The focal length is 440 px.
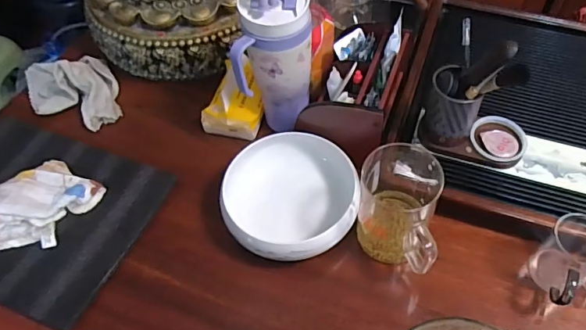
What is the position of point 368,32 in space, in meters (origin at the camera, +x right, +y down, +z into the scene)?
(0.127, -0.221, 0.721)

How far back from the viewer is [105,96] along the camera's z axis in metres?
0.823

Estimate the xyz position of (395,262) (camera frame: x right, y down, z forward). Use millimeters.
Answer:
(146, 137, 620)

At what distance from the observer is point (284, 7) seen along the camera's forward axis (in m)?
0.601

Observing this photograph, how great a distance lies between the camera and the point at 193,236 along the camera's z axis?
26.56 inches

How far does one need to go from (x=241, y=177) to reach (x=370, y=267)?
223 mm

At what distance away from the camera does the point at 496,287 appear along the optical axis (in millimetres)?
587

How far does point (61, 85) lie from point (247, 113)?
13.41 inches

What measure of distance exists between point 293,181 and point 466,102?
27.4 centimetres

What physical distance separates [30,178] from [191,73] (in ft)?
1.026

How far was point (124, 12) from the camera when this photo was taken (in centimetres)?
81.2

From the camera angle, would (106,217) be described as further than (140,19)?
No

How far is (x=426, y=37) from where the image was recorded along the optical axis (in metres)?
0.834

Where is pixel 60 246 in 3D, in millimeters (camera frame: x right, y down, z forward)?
(-320, 112, 666)

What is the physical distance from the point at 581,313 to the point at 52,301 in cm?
69.4

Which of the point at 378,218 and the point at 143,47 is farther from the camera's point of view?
the point at 143,47

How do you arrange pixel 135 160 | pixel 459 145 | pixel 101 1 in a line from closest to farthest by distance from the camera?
pixel 459 145
pixel 135 160
pixel 101 1

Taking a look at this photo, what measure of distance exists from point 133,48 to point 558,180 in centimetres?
73.9

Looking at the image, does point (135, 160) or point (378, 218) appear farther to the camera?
point (135, 160)

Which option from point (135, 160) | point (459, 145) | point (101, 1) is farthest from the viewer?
point (101, 1)

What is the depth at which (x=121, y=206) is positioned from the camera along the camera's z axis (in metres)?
0.701

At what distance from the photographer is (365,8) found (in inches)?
33.00

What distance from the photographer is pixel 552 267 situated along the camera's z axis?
1.980ft
